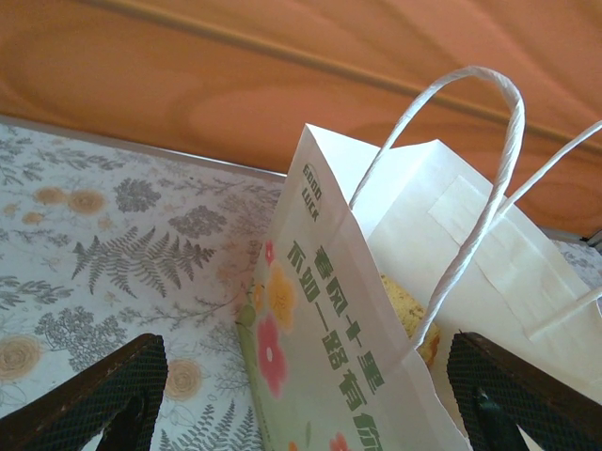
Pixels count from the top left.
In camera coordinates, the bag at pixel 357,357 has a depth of 19 centimetres.
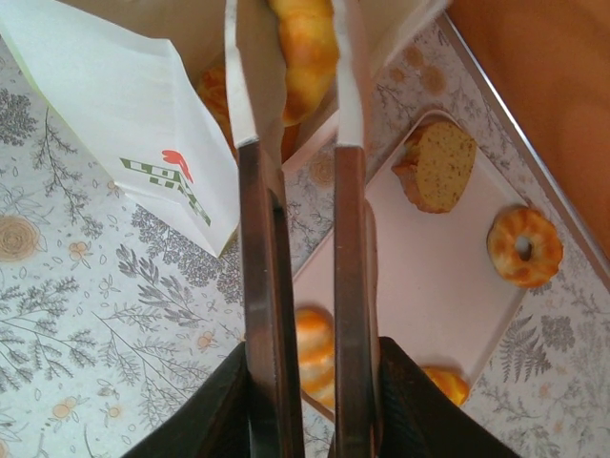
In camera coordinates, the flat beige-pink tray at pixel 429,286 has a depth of 46 centimetres.
